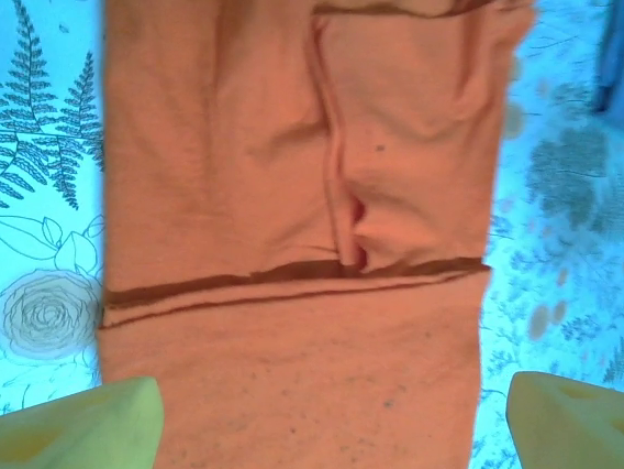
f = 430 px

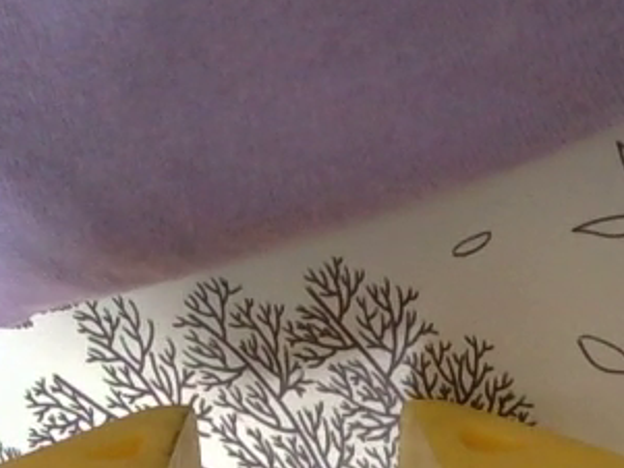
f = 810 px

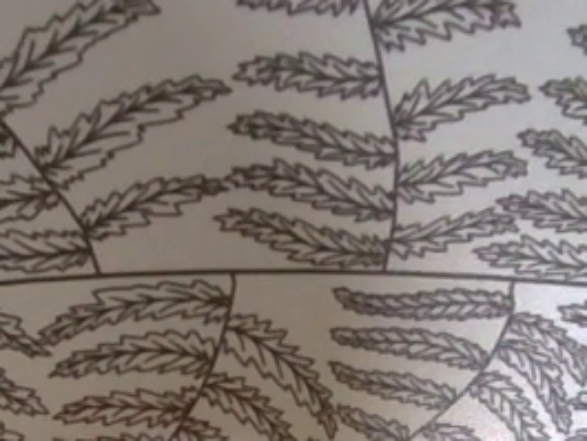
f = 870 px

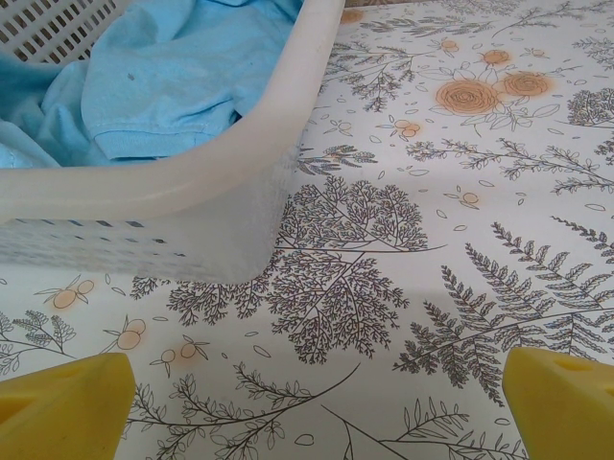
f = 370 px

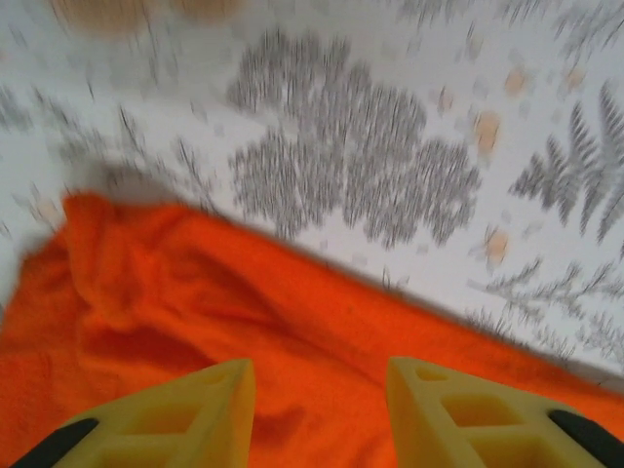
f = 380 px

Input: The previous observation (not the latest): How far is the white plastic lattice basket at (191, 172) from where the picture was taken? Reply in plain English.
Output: About 8.1 cm.
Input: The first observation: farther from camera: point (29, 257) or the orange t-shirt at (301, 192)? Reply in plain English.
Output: Looks like the orange t-shirt at (301, 192).
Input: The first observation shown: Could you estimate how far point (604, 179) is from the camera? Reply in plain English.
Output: I'd say 44.3 cm.
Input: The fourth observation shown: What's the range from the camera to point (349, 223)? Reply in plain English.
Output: Roughly 19.7 cm from the viewpoint.
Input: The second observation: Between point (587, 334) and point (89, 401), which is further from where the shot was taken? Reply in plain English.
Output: That's point (89, 401).
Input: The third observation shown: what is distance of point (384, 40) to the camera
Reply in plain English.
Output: That's 7.0 cm.
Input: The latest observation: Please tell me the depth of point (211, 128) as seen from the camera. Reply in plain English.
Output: 16.5 cm.
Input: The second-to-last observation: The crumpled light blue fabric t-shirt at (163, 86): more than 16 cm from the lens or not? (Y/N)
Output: Y
